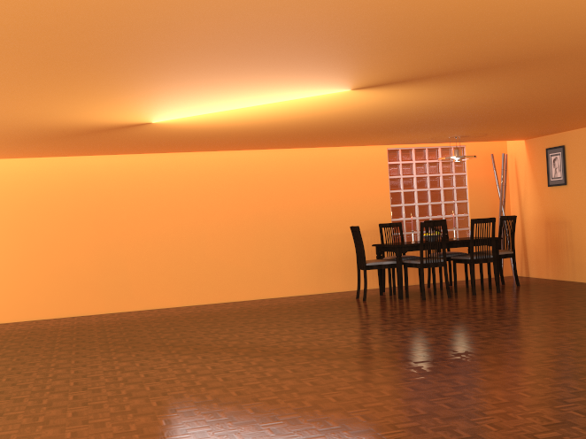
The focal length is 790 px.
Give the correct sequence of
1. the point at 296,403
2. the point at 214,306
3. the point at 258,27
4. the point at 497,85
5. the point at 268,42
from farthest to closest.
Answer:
the point at 214,306 → the point at 497,85 → the point at 296,403 → the point at 268,42 → the point at 258,27

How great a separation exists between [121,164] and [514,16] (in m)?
6.22

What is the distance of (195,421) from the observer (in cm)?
366

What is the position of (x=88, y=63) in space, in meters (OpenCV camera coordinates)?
(-0.97, -0.74, 3.79)

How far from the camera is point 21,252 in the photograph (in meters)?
8.56

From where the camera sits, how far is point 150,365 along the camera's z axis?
525cm

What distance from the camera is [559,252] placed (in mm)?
9103

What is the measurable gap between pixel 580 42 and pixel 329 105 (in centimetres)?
210

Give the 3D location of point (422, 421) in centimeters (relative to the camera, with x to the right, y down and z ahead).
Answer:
(56, 88, 337)

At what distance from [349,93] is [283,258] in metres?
4.38

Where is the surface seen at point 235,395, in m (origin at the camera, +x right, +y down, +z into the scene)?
(-0.30, 0.94, 4.17)

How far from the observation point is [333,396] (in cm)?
396

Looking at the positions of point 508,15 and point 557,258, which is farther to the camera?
point 557,258

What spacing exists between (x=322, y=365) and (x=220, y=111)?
6.47 ft

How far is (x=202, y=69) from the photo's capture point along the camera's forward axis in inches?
161

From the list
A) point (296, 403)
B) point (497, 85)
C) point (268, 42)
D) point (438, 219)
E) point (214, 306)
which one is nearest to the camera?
point (268, 42)

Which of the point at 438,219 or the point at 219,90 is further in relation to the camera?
the point at 438,219

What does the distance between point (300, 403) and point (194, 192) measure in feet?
17.8

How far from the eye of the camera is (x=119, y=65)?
3.88 meters

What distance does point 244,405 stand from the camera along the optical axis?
3911 millimetres

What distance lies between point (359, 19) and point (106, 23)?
100 centimetres

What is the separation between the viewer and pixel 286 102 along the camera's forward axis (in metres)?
5.38

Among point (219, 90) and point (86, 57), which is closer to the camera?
point (86, 57)
